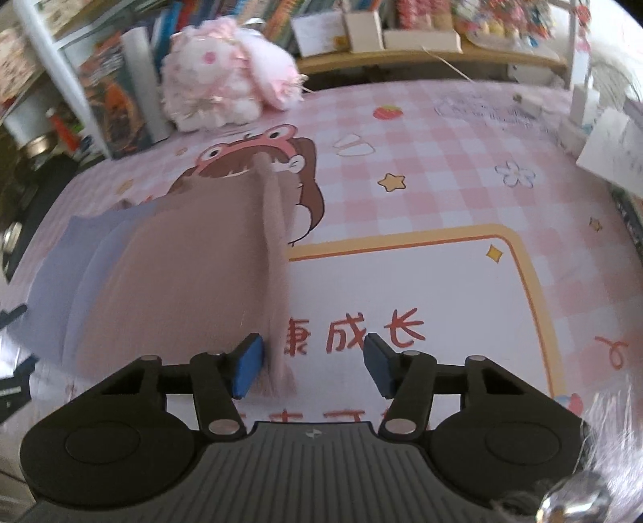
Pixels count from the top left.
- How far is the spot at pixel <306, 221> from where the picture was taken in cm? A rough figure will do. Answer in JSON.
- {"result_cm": 25}
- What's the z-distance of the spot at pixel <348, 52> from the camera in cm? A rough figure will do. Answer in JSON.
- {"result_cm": 40}
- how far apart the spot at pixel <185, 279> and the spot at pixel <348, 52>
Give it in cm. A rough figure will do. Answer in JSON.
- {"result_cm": 44}
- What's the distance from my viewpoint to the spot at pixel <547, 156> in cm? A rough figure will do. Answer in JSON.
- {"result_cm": 23}
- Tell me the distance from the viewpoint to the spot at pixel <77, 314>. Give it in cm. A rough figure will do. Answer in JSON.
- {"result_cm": 24}
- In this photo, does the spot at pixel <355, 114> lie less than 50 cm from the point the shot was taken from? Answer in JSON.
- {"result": true}
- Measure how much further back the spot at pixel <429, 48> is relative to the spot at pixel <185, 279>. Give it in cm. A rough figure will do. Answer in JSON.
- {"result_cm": 15}
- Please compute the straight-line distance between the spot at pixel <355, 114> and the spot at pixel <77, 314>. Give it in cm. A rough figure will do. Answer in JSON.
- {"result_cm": 39}
